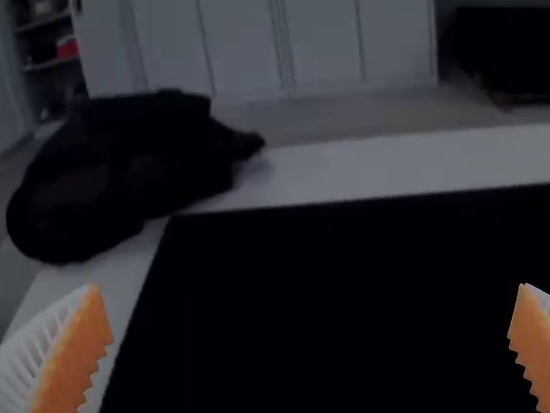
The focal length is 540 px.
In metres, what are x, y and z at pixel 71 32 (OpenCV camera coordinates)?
(-1.601, -1.339, 3.676)

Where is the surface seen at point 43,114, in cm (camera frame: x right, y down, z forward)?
(-190.9, -75.2, 393.9)

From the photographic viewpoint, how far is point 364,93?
3.48 m

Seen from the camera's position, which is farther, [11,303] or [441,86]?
[441,86]

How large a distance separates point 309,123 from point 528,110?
134.9 cm

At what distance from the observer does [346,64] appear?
3430 mm

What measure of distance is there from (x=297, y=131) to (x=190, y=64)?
1000mm

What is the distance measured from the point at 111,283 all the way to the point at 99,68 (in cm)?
286.0

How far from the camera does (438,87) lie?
342.0cm

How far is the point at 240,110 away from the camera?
353.6 centimetres

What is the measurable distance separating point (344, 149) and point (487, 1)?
131.52 inches

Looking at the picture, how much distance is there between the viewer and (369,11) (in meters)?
3.22

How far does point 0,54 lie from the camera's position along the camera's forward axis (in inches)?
132.64

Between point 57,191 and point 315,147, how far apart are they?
20.21 inches

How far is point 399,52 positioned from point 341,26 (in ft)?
1.39

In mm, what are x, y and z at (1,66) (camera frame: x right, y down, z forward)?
(-2100, -1056, 3400)

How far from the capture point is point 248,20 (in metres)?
3.31

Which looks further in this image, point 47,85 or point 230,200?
point 47,85

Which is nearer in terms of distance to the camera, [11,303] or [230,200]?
[230,200]

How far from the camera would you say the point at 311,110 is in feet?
10.91

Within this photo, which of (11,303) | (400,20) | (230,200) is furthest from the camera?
(400,20)

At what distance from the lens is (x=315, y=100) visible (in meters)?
3.48

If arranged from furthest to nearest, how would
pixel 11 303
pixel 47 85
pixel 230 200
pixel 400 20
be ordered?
pixel 47 85 > pixel 400 20 > pixel 11 303 > pixel 230 200
